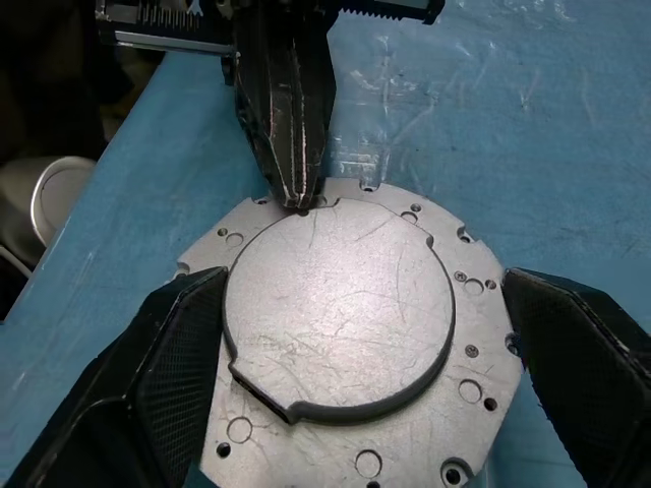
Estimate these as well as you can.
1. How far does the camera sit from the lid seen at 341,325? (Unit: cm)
Estimated at 8.7 cm.
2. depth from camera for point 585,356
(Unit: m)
It's 0.068 m away.
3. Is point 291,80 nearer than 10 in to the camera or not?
yes
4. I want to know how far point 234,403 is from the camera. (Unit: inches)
Around 3.2 in.
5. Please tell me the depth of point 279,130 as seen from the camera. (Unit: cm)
Around 11.5 cm.
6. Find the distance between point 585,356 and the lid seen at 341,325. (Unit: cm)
About 4.5 cm apart.
